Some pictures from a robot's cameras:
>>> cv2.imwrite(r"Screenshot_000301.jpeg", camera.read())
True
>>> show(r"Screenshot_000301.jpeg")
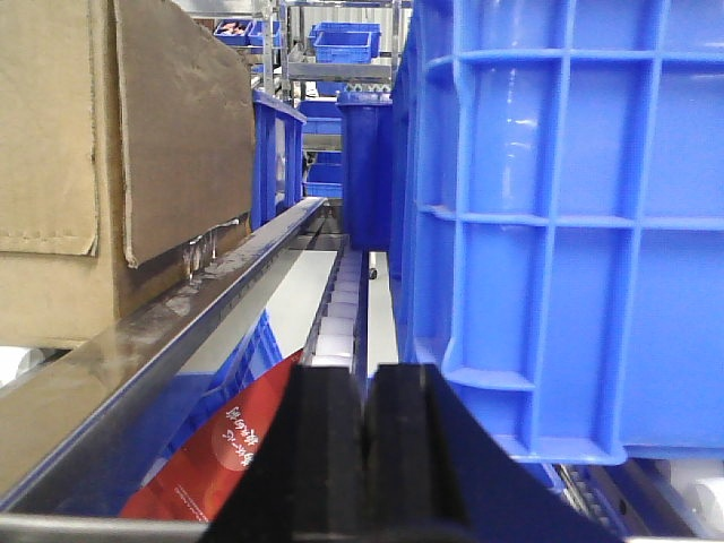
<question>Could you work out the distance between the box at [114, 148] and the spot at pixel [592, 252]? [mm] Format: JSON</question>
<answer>{"estimate_mm": 230}</answer>
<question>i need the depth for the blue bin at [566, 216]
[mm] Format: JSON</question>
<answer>{"estimate_mm": 188}</answer>
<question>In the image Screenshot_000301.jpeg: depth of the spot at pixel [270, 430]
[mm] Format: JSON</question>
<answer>{"estimate_mm": 90}</answer>
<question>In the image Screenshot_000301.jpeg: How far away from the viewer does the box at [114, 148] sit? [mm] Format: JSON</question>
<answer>{"estimate_mm": 284}</answer>
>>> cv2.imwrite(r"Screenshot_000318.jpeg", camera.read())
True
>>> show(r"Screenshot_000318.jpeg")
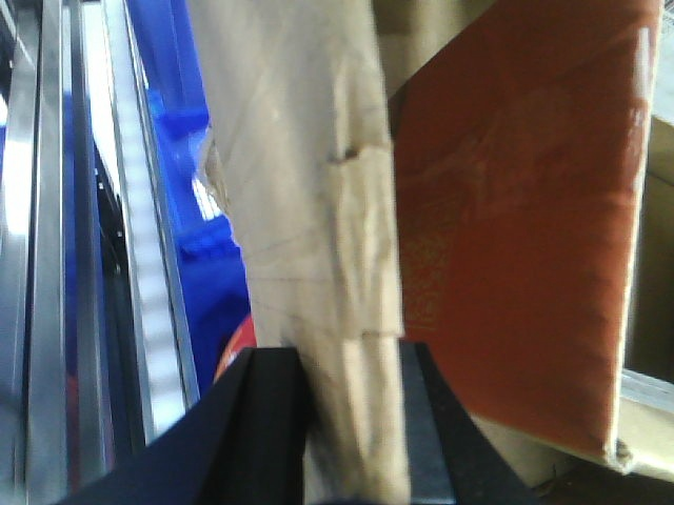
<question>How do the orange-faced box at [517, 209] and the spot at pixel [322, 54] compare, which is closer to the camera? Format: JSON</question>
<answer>{"estimate": "spot at pixel [322, 54]"}</answer>
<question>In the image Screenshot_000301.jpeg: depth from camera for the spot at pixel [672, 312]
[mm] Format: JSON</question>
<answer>{"estimate_mm": 203}</answer>
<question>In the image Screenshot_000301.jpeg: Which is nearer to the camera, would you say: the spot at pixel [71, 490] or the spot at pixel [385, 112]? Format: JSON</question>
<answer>{"estimate": "spot at pixel [71, 490]"}</answer>
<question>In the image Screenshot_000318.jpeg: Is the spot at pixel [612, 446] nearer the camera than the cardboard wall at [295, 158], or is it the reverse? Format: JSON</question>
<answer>{"estimate": "cardboard wall at [295, 158]"}</answer>
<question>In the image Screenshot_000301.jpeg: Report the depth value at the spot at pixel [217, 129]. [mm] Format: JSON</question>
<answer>{"estimate_mm": 465}</answer>
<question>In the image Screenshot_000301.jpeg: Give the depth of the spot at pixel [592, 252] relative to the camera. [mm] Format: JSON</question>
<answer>{"estimate_mm": 189}</answer>
